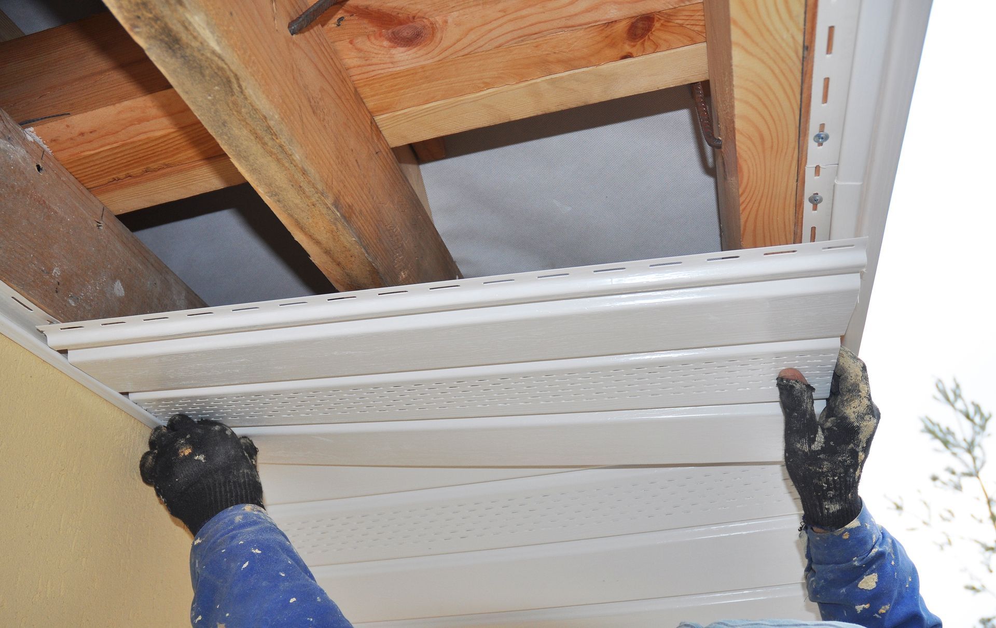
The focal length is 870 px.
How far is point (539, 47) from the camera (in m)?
0.93
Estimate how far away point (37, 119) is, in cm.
98.7
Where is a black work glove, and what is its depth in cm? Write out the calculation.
Pixel: (828, 440)
Edge pixels: (826, 528), (842, 346)
Span in the image = sqrt((842 - 826)^2 + (528 - 346)^2) = 183 px
Physical span ≈ 21.9 cm
Distance = focal length * physical span / span in the image = 870 * 21.9 / 183 = 104.1 cm
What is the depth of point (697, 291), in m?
0.91
